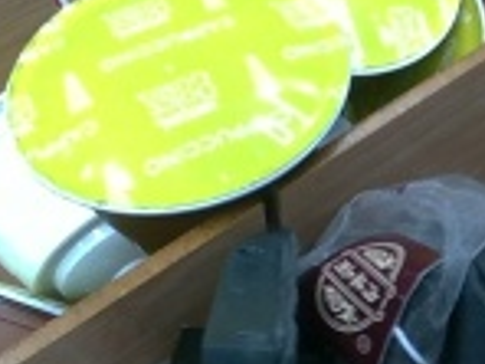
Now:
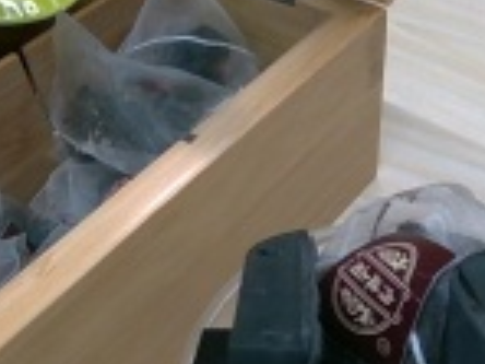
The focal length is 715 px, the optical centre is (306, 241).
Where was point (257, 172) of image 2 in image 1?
out of view
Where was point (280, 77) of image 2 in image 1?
out of view
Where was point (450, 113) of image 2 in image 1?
out of view
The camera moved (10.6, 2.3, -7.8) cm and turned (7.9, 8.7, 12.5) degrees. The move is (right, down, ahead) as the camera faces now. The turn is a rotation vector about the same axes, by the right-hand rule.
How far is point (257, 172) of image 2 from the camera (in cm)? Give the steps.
In image 1: out of view, so can't triangulate
Depth ~ 20.3 cm
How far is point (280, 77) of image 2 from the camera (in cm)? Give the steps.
In image 1: out of view, so can't triangulate
Depth ~ 20.0 cm
